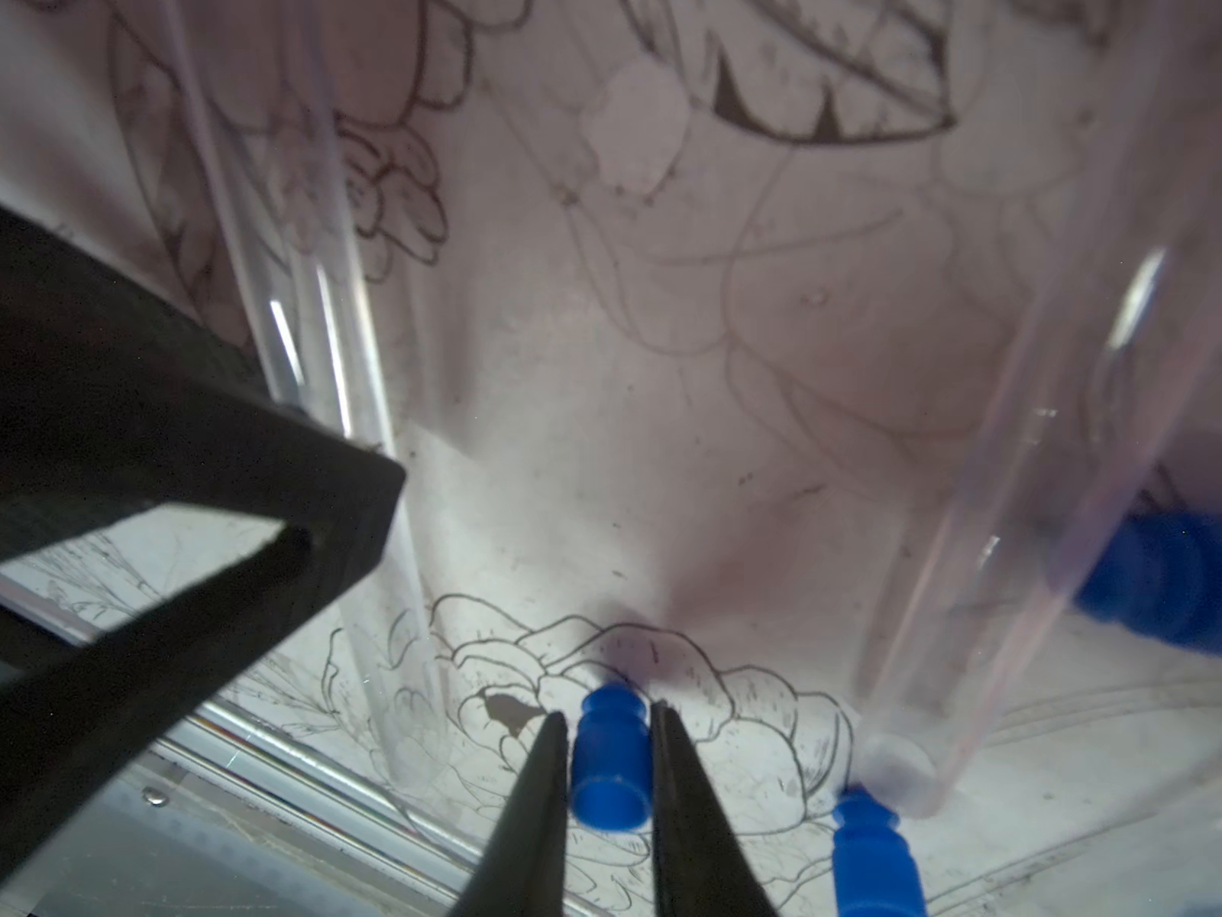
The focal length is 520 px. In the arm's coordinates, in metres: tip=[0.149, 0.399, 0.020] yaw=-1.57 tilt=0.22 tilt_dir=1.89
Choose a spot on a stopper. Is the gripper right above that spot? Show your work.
Stopper: pixel (608, 756)
Going straight down, the gripper lands at: (612, 742)
Offset right in the image ≈ 0.001 m
Offset up in the image ≈ 0.004 m
Image right, in the arm's axes = (cos(yaw), sin(yaw)) = (cos(-1.57), sin(-1.57)) = (0.001, -1.000)
Image up, in the arm's axes = (-sin(yaw), cos(yaw)) = (1.000, 0.001)
Move = offset right × image right + offset up × image up = 0.001 × (0.001, -1.000) + 0.004 × (1.000, 0.001) = (0.004, -0.001) m
Goal = tip + move = (0.149, 0.399) + (0.004, -0.001) = (0.153, 0.398) m
Length of the move = √(0.004² + (-0.001)²) = 0.004 m
Lined up (within 0.02 m)? 0.004 < 0.02, so yes
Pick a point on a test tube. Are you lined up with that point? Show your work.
Test tube: pixel (301, 317)
Going straight down, the gripper lands at: (612, 742)
Offset right in the image ≈ -0.050 m
Offset up in the image ≈ 0.068 m
Image right, in the arm's axes = (cos(yaw), sin(yaw)) = (cos(-1.57), sin(-1.57)) = (0.001, -1.000)
Image up, in the arm's axes = (-sin(yaw), cos(yaw)) = (1.000, 0.001)
Move = offset right × image right + offset up × image up = -0.050 × (0.001, -1.000) + 0.068 × (1.000, 0.001) = (0.068, 0.050) m
Goal = tip + move = (0.149, 0.399) + (0.068, 0.050) = (0.217, 0.449) m
Length of the move = √(0.068² + 0.050²) = 0.084 m
Lined up (within 0.02 m)? 0.084 ≥ 0.02, so no
